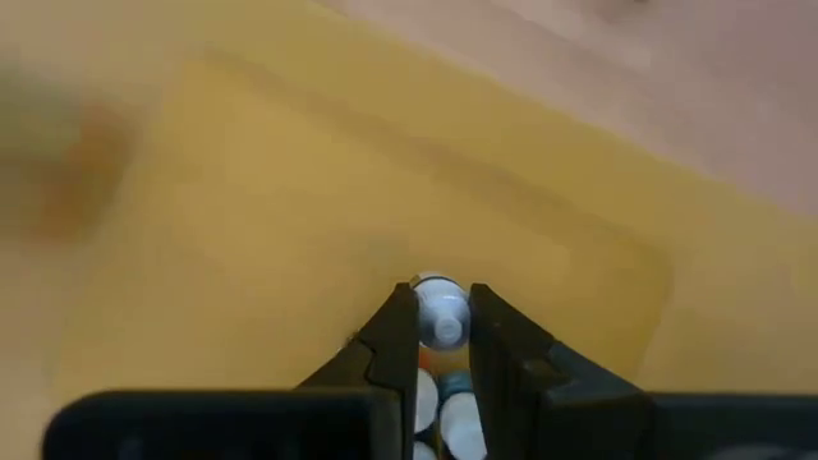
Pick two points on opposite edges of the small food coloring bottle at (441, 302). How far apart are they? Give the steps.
Actual span ~ 1.8 cm
Opposite edges: (437, 275), (448, 348)
Span in the image = sqrt((448 - 437)**2 + (348 - 275)**2) = 74 px
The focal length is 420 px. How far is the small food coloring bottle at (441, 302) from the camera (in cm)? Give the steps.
Distance from the camera = focal length * actual span / span in the image = 420 * 1.8 / 74 = 10.2 cm
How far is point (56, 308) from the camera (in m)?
0.172
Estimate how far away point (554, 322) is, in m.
0.173
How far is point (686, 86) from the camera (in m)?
0.173
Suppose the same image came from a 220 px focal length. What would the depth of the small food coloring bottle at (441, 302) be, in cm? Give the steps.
Distance from the camera = focal length * actual span / span in the image = 220 * 1.8 / 74 = 5.4 cm
